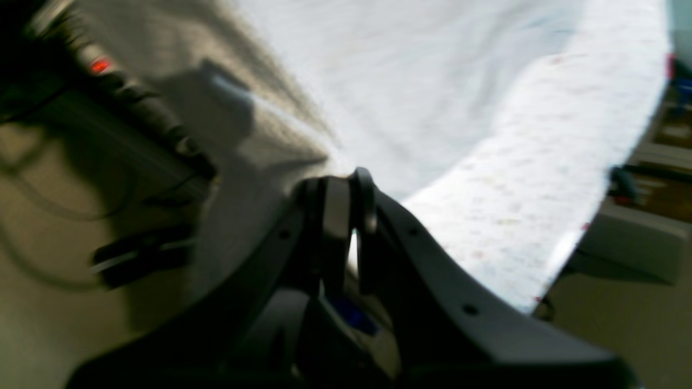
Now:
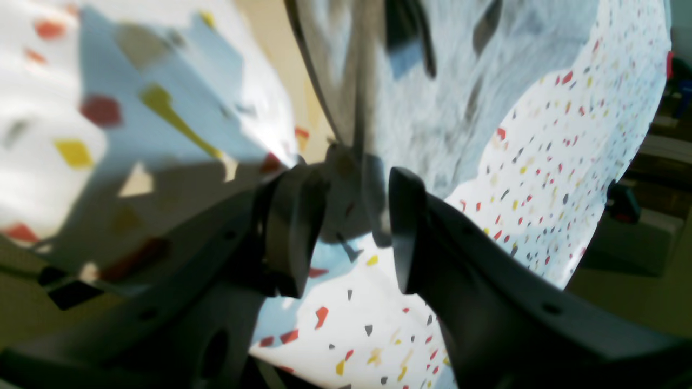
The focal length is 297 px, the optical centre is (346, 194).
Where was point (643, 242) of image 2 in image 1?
[655, 249]
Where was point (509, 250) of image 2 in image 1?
[513, 206]
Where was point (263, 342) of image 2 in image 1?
hidden
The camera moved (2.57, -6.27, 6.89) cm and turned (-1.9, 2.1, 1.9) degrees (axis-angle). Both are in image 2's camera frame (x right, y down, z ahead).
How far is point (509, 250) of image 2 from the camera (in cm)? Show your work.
Same point in image 1: (513, 206)
Lens distortion: small
With the camera's turn undone = (513, 206) rotated by (1.9, -2.1, -1.9) degrees = (499, 191)
Parallax in y = 191 - 250 = -59 px
Pixels from centre = 191 - 194 = -3 px
Depth = (focal length * move down - pixels from centre * move ahead) / parallax = (297 * (-6.27) - (-3) * 6.89) / (-59) = (-1862.19 - (-20.67)) / (-59) = -1841.52 / (-59) = 31.2 cm
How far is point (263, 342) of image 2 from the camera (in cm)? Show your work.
Same point in image 1: hidden, so can't triangulate
Estimated depth ≈ 14.6 cm
